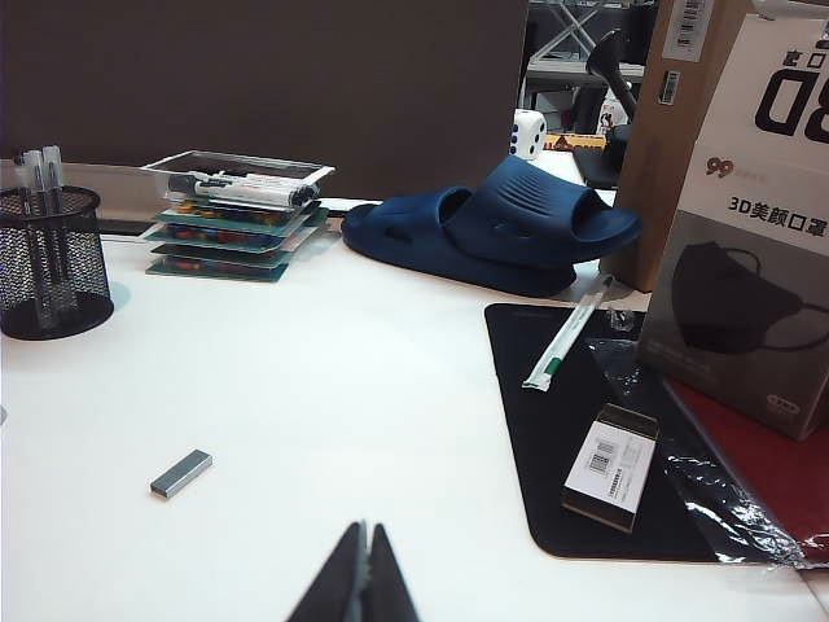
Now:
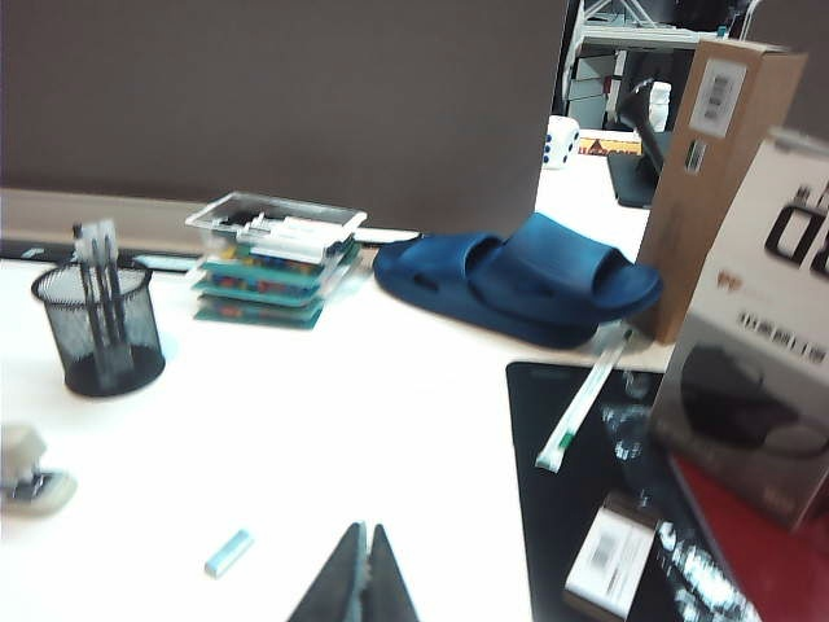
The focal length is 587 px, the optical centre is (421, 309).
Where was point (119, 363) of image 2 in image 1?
[61, 301]
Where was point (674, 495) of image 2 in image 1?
[671, 412]
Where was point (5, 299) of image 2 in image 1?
out of view
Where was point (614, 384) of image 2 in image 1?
[598, 321]
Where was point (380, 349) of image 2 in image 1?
[350, 297]
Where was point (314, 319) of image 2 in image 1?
[278, 271]
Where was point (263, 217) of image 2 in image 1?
[224, 173]
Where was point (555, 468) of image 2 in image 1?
[543, 388]
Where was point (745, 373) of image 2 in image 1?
[741, 264]
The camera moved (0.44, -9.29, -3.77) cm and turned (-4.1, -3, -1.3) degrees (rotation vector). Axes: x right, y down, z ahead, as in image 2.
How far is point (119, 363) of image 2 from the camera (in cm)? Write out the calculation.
Same point in image 1: (61, 301)
Lens distortion: small
With the camera's turn undone = (61, 301) rotated by (4.1, 3, 1.3) degrees = (101, 252)
Parallax in y = 252 - 363 = -111 px
Pixels from centre = 252 - 309 = -57 px
Depth = (focal length × move down - pixels from centre × move ahead) / parallax = (587 × (-9.29) - (-57) × (-3.77)) / (-111) = (-5453.23 - 214.89) / (-111) = -5668.12 / (-111) = 51.1 cm
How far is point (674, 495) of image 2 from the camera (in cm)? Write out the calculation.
Same point in image 1: (671, 412)
Lens distortion: small
With the camera's turn undone = (671, 412) rotated by (4.1, 3, 1.3) degrees = (703, 377)
Parallax in y = 377 - 495 = -118 px
Pixels from centre = 377 - 309 = 68 px
Depth = (focal length × move down - pixels from centre × move ahead) / parallax = (587 × (-9.29) - 68 × (-3.77)) / (-118) = (-5453.23 - (-256.36)) / (-118) = -5196.87 / (-118) = 44.0 cm
